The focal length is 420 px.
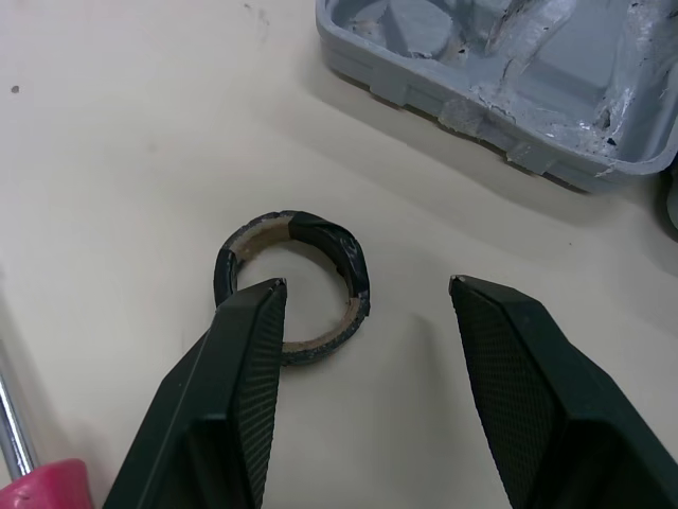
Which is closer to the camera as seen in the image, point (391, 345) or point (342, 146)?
point (391, 345)

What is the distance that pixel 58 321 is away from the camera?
119 millimetres

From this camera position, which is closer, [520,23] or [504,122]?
[504,122]

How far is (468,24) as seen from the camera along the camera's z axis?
0.146 metres

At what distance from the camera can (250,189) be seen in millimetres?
131

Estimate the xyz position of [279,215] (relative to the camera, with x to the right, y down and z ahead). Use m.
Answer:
(-0.016, -0.011, 0.120)

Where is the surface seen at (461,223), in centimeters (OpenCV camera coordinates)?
(4.0, -1.0, 13.2)

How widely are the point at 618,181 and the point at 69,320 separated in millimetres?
166

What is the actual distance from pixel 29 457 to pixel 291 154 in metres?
0.111

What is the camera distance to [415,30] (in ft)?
0.468

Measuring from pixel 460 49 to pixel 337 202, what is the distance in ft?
0.242

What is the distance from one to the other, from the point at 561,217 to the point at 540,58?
58 millimetres

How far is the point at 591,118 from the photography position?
142mm

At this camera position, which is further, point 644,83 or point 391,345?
point 644,83

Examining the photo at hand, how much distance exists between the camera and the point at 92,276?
0.123 m

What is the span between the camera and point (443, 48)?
141mm

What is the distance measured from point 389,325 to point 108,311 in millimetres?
81

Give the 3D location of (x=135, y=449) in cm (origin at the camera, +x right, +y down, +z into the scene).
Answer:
(-2.8, 2.7, 5.9)

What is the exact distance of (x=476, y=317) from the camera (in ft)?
0.288

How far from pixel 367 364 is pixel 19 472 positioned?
90mm

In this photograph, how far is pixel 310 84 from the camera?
5.89 inches
